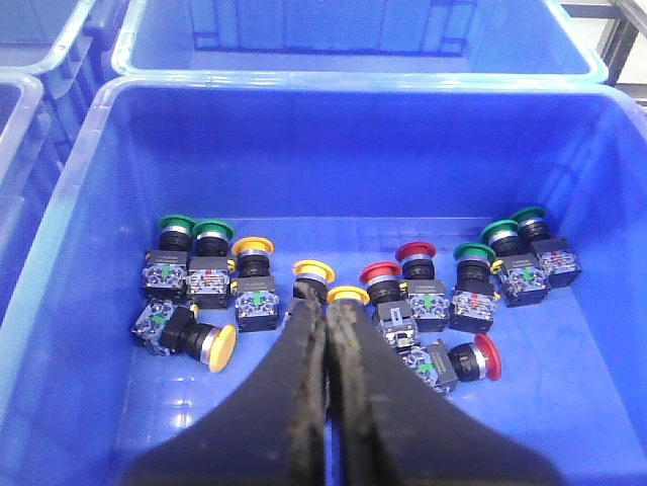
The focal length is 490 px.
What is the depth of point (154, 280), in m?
0.42
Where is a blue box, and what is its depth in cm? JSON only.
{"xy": [345, 177], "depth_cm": 46.9}
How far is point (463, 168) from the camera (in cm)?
47.0
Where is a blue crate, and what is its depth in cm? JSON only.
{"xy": [402, 45], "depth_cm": 72.4}
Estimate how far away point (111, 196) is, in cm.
36.2
